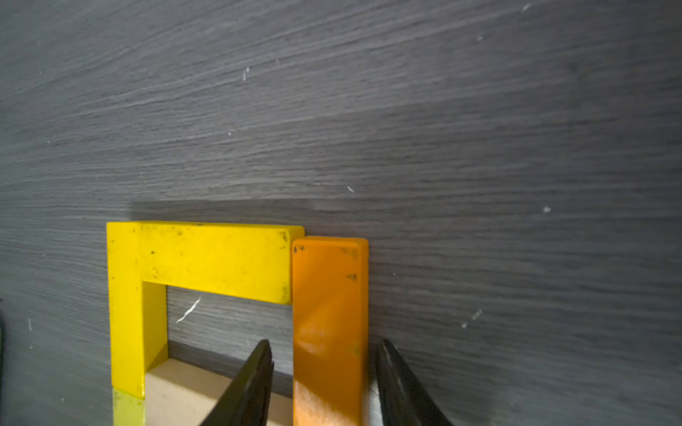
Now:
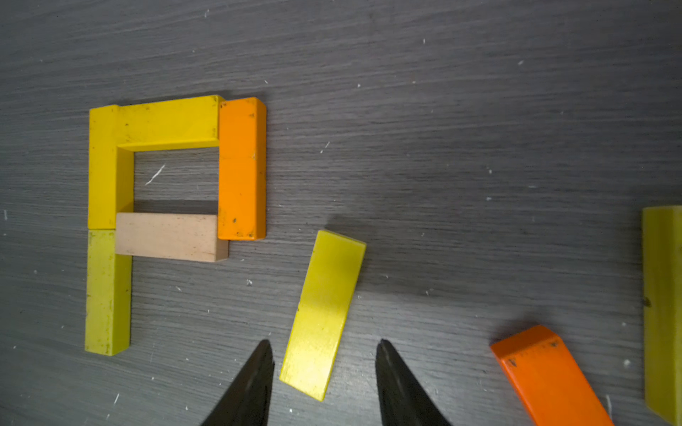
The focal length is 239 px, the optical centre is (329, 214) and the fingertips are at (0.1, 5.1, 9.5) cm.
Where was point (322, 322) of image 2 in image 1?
out of view
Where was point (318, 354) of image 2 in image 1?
out of view
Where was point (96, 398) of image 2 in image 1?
out of view
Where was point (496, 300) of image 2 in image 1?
out of view
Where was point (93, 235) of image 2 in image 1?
[118, 396]
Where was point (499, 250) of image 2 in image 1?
out of view
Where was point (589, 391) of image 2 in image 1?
out of view
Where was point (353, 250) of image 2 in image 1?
out of view
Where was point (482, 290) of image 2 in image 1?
out of view
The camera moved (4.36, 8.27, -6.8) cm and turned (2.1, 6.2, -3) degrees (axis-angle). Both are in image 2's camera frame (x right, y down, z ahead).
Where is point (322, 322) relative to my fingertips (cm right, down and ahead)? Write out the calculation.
Match in image 1: out of view, so can't triangulate
Depth ~ 13.8 cm
Right of the camera ~ -0.4 cm
Down from the camera ~ 5.8 cm
Offset = (right, down, depth) - fingertips = (-0.4, 5.8, 13.8) - (0.1, 5.1, 9.5) = (-0.5, 0.7, 4.3) cm
If I closed now, would that point be between the fingertips? no
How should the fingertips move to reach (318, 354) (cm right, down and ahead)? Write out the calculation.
Match in image 1: out of view, so can't triangulate
Depth ~ 13.8 cm
Right of the camera ~ -0.7 cm
Down from the camera ~ 7.5 cm
Offset = (right, down, depth) - fingertips = (-0.7, 7.5, 13.8) - (0.1, 5.1, 9.5) = (-0.8, 2.4, 4.3) cm
If I closed now, would that point be between the fingertips? no
